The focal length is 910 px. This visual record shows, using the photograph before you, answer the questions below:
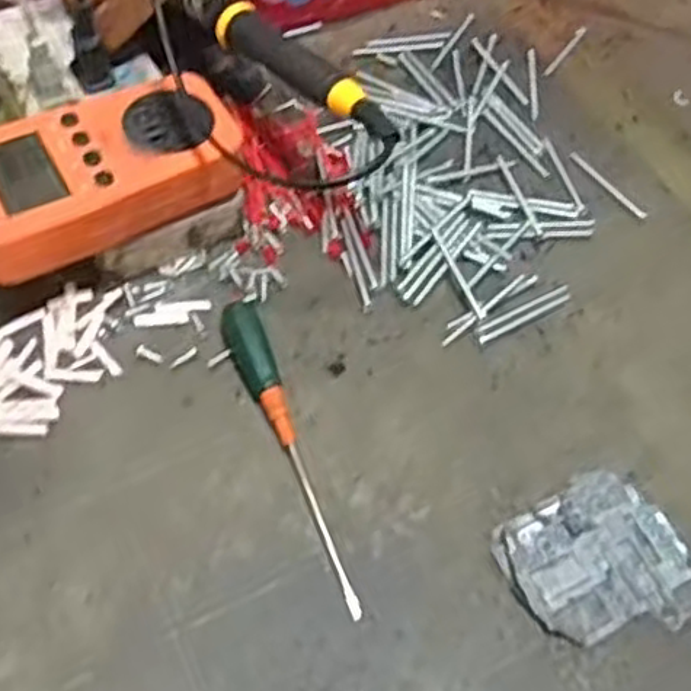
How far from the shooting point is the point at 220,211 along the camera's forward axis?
0.44m

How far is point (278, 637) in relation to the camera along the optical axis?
1.191 ft

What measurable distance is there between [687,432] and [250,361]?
0.20 meters

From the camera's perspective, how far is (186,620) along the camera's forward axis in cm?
36.4

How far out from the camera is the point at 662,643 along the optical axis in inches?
14.82

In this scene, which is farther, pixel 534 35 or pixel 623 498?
pixel 534 35

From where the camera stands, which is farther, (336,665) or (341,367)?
(341,367)

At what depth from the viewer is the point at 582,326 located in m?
0.46

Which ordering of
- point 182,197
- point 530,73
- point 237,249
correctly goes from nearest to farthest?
point 182,197 < point 237,249 < point 530,73

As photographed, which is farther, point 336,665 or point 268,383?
point 268,383

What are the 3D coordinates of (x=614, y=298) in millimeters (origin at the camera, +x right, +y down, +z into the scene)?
(136, -25, 466)

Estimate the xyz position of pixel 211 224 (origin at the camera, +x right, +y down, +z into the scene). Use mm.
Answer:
(-66, -60, 445)

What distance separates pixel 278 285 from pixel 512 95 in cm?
19.9

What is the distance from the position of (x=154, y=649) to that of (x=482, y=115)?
33.7cm

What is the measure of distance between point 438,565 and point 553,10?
388 mm

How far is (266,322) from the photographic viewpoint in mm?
441

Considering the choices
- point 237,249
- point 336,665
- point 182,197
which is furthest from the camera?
point 237,249

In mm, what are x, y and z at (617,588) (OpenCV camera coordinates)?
(110, 97, 385)

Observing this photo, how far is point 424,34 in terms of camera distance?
568 millimetres

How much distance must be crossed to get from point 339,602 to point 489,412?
0.11 m

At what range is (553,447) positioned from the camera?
420 mm

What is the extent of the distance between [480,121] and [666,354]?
6.74 inches

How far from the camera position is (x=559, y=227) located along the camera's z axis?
48.3 centimetres
